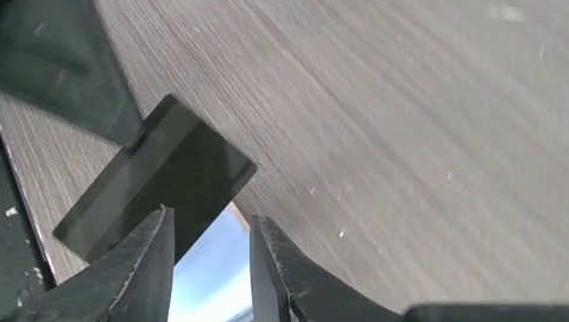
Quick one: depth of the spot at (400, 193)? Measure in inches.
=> Roughly 13.1 in from the viewpoint.
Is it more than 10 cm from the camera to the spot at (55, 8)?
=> yes
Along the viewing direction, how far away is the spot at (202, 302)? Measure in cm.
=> Roughly 29.7 cm.
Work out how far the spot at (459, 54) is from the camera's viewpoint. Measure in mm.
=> 386 mm from the camera.
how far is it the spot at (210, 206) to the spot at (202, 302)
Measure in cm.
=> Best guess: 9.5 cm.
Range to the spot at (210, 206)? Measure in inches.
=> I'd estimate 9.0 in.
